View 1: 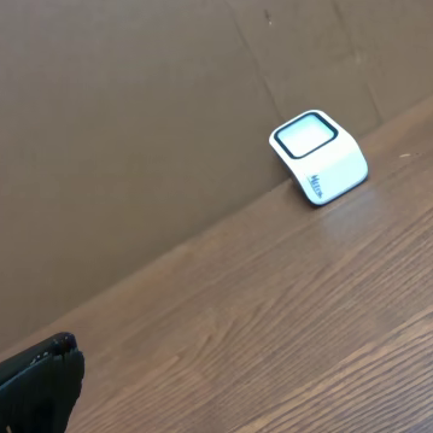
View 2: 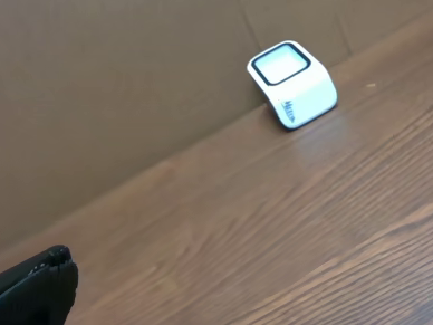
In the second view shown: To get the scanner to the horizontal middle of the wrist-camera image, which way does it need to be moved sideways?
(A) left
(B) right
(A)

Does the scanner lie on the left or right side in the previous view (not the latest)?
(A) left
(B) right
(B)

